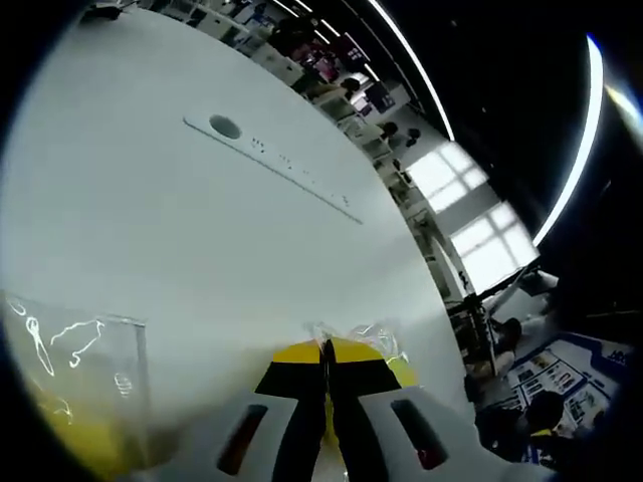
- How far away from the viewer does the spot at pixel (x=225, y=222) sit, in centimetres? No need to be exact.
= 14
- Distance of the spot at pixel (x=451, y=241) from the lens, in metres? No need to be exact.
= 4.15
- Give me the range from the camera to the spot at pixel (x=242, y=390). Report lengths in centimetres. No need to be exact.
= 8
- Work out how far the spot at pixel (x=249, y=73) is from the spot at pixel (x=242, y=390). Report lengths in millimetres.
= 590
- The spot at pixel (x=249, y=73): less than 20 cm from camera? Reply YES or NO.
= NO
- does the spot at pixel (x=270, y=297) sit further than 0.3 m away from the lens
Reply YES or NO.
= NO
